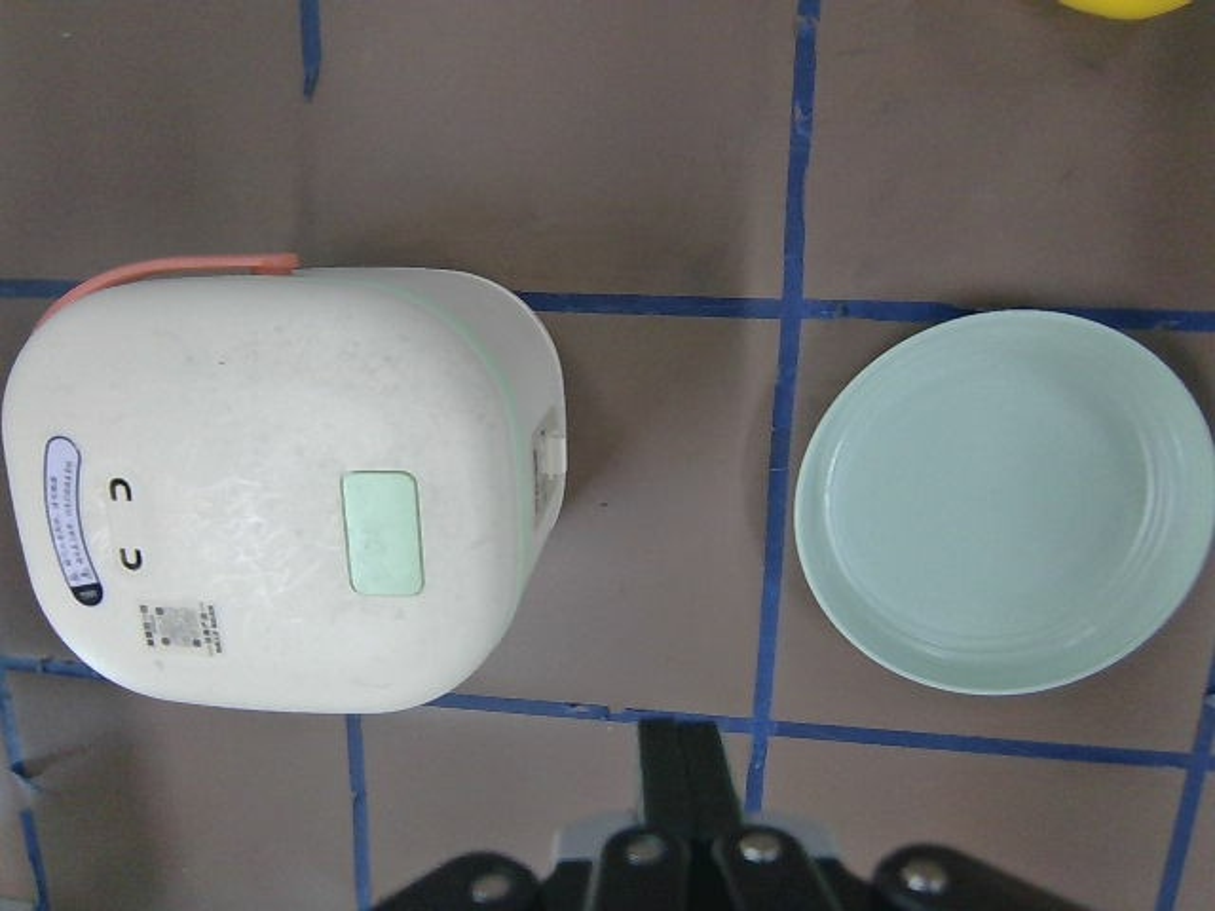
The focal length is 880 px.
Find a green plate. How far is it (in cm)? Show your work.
Position in the image: (1007, 498)
Edge pixels: (1004, 312), (1004, 693)
Apparent span = 693 - 312 = 381 px
Real span: about 20.0 cm
Distance from the camera = focal length * real span / apparent span = 880 * 20.0 / 381 = 46.2 cm
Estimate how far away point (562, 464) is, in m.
0.401
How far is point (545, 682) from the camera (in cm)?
51.4
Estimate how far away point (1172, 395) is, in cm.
41.5
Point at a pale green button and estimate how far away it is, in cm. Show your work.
Position in the image: (376, 498)
Edge pixels: (378, 470), (387, 595)
Apparent span = sqrt((387 - 378)^2 + (595 - 470)^2) = 125 px
Real span: about 4.5 cm
Distance from the camera = focal length * real span / apparent span = 880 * 4.5 / 125 = 31.7 cm
